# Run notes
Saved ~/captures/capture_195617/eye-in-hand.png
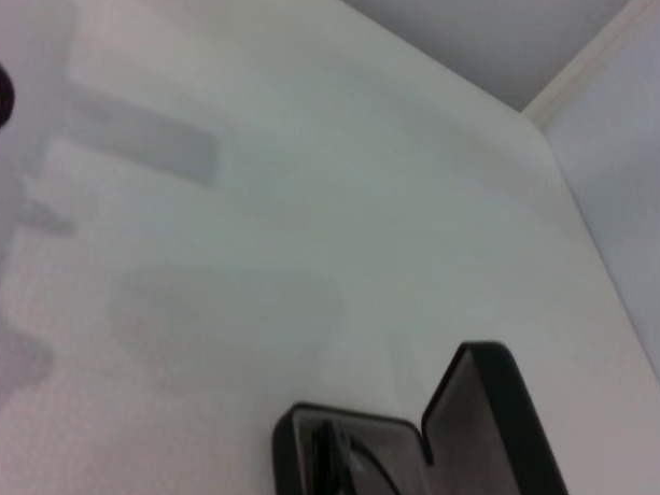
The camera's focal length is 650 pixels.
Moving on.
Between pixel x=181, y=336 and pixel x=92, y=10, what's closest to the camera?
Pixel x=181, y=336
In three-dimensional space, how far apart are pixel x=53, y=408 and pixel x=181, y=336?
2.4 inches
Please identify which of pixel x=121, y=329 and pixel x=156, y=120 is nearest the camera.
Pixel x=121, y=329
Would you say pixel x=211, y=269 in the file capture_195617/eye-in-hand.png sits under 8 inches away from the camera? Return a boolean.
False
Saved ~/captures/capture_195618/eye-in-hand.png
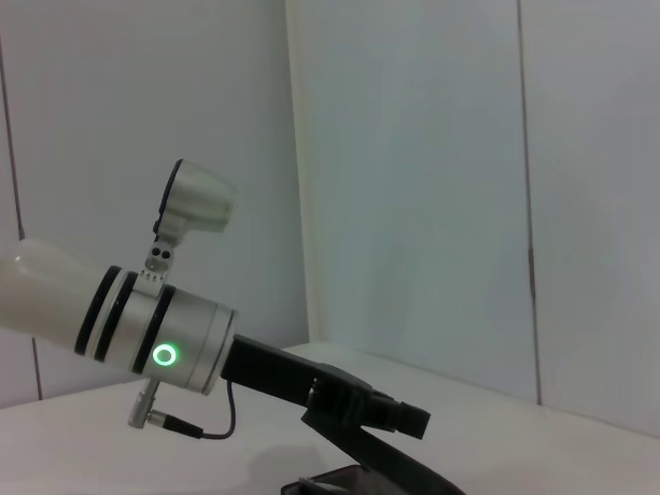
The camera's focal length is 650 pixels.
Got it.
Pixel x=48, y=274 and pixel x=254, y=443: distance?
11.9 inches
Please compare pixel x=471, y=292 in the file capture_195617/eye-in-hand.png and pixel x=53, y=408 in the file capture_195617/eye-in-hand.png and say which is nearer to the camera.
Pixel x=53, y=408 in the file capture_195617/eye-in-hand.png
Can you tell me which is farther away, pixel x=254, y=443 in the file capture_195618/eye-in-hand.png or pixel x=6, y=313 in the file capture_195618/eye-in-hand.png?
Pixel x=254, y=443 in the file capture_195618/eye-in-hand.png
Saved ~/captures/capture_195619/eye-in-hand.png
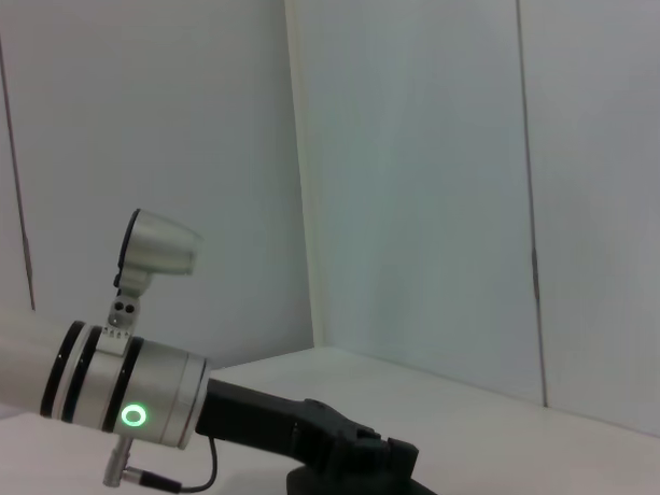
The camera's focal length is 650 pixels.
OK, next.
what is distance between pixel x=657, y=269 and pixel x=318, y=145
20.2 inches
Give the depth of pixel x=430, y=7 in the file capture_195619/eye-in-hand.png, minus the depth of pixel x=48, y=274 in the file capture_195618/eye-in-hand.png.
13.3 inches
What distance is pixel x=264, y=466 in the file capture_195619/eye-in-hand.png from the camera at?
22.2 inches
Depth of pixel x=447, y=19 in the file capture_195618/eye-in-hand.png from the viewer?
26.7 inches
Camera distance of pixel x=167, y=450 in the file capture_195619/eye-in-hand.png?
24.0 inches
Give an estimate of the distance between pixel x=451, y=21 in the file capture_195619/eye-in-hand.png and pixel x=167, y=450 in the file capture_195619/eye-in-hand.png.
20.0 inches
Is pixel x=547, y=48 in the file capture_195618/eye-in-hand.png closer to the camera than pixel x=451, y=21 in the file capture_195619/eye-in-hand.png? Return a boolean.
True
